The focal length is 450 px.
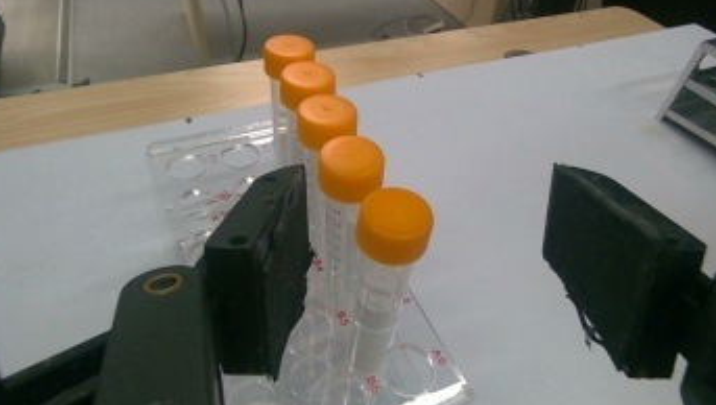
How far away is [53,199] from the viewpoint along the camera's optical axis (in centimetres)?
28.2

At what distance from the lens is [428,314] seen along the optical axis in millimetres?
241

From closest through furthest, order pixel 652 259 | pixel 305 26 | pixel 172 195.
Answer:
pixel 652 259
pixel 172 195
pixel 305 26

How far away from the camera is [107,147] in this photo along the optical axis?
1.037 ft

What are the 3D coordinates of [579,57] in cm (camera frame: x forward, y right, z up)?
(45.0, 22.8, 14.9)

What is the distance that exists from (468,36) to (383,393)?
461 millimetres

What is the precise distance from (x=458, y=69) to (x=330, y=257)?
30.1cm

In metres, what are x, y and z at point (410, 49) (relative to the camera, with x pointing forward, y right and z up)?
(0.482, 0.057, 0.165)

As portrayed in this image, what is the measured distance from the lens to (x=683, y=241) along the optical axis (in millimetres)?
67

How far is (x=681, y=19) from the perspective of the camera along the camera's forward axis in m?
1.119

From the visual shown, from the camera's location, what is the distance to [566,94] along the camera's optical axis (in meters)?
0.399

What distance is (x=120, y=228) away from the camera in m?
0.269

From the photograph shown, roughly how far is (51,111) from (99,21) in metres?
1.776

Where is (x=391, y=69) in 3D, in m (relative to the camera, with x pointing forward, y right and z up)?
(0.448, 0.034, 0.132)

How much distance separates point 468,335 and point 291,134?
0.136m

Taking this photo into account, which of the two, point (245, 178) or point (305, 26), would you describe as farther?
point (305, 26)

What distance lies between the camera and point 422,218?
0.125 meters

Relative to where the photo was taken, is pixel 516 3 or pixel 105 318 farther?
pixel 516 3

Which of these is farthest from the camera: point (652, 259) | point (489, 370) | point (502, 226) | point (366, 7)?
point (366, 7)

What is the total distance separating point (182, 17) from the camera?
1.886 meters

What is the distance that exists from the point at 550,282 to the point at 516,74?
0.771ft

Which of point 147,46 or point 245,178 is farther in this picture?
point 147,46

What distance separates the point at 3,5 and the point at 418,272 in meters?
2.313
